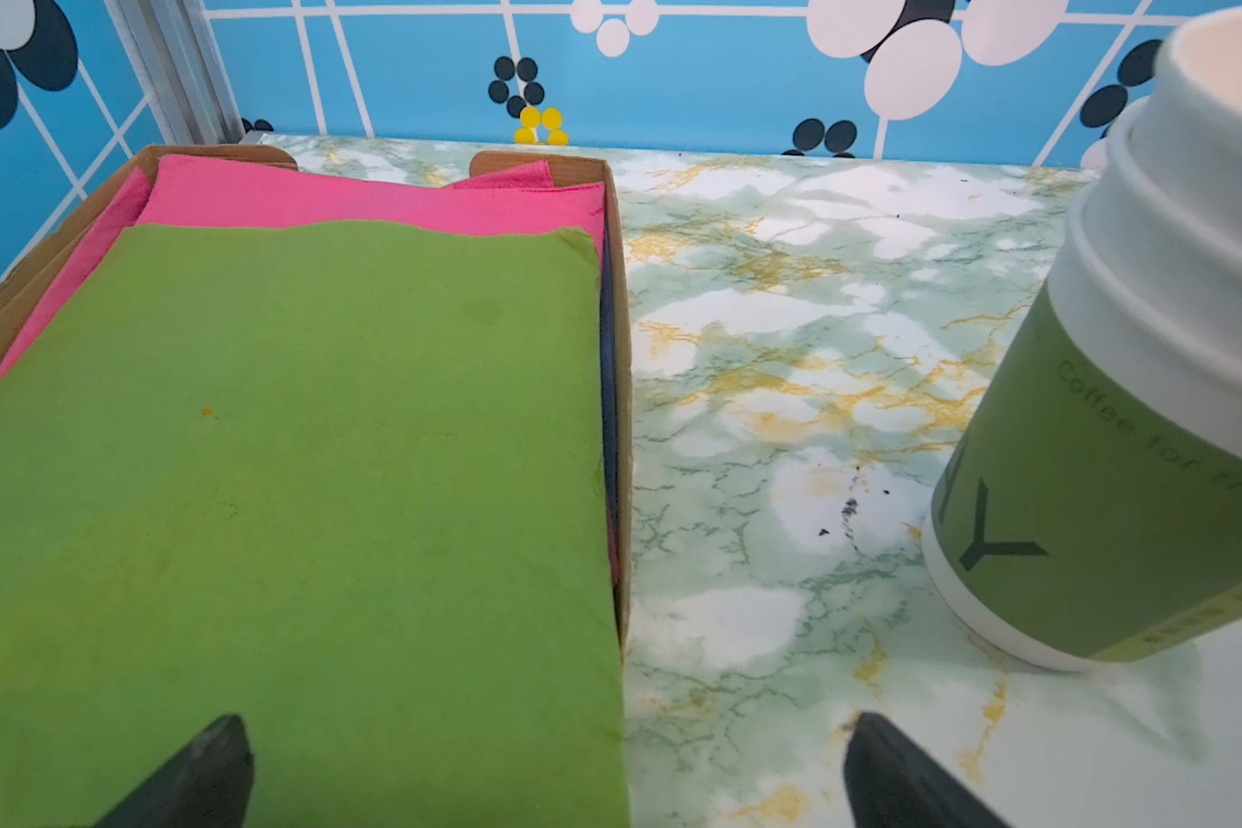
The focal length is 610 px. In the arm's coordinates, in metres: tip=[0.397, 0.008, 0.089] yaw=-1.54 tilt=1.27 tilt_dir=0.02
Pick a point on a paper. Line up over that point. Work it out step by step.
Paper: at (263, 505)
Spot straight below the gripper: (534, 783)
Gap right in the picture: about -0.068 m
Gap up in the picture: about 0.061 m
Picture right, in the arm's axes = (cos(yaw), sin(yaw)) = (cos(-1.54), sin(-1.54)) = (0.031, -1.000)
Picture up, in the arm's axes = (-sin(yaw), cos(yaw)) = (1.000, 0.031)
Move = gap right * picture right + gap up * picture up = -0.068 * (0.031, -1.000) + 0.061 * (1.000, 0.031) = (0.059, 0.070) m
Goal = tip + move = (0.397, 0.008) + (0.059, 0.070) = (0.456, 0.078) m
Length of the move = sqrt(0.059^2 + 0.070^2) = 0.092 m
Lined up to begin with (within 0.02 m)? 0.092 >= 0.02, so no
